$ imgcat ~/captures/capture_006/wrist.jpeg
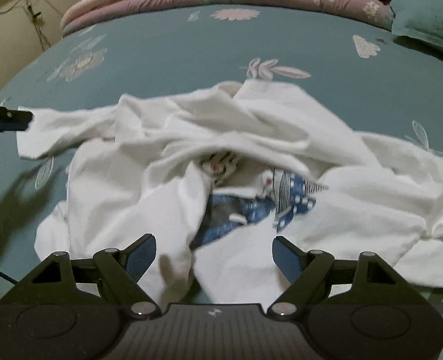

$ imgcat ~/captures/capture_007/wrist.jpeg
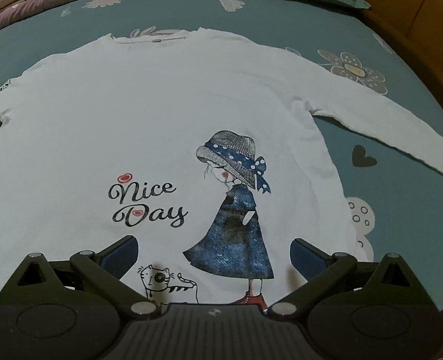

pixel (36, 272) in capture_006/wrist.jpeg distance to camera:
6.2 cm
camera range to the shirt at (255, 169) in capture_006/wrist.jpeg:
21.7 cm
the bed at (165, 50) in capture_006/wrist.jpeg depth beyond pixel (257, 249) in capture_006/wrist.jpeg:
29.7 cm
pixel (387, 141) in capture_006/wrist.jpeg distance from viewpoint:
20.2 cm
